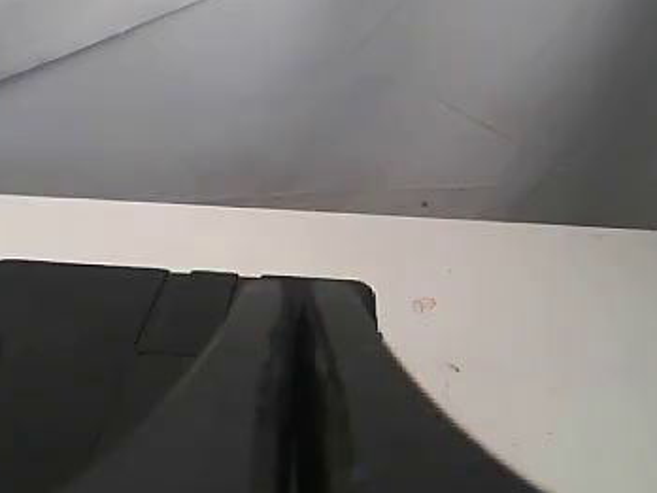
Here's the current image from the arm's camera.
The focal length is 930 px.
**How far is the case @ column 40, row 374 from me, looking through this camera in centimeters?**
42.0 cm

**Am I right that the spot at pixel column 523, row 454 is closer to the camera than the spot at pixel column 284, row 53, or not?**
yes

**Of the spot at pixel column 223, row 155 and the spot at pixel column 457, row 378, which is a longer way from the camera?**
the spot at pixel column 223, row 155

